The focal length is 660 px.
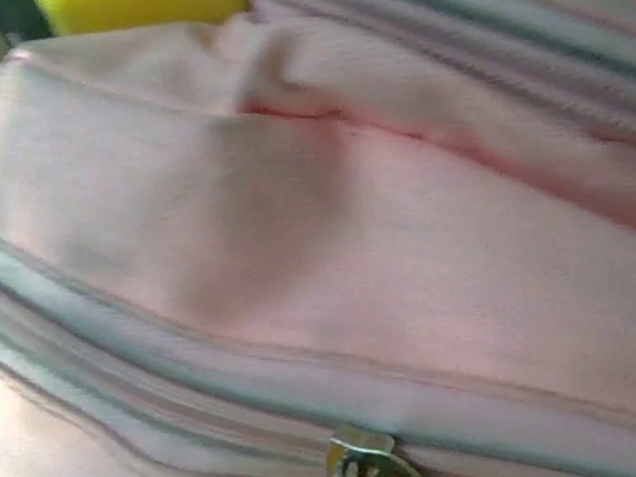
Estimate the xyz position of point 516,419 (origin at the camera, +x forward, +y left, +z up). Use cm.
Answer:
(8.1, -2.5, -2.3)

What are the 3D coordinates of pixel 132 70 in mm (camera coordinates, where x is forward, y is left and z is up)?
(99, 27, 24)

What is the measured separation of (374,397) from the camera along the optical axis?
0.271ft

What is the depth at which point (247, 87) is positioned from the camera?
95 mm

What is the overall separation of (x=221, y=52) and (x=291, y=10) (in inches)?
0.48

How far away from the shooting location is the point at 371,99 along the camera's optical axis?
9.6 centimetres

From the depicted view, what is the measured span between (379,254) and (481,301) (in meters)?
0.015

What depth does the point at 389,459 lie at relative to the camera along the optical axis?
0.257ft

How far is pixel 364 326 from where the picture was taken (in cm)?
8.6

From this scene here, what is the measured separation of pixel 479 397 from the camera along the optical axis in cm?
8.2

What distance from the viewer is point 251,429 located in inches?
3.33

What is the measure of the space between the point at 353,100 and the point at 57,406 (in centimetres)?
6.0

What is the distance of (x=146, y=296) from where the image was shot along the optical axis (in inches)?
3.45

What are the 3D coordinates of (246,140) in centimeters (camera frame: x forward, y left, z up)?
(9.2, 1.0, 1.3)

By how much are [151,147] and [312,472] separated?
4.9 cm

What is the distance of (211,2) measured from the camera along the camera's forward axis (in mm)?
116

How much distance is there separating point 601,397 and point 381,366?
2.8 centimetres
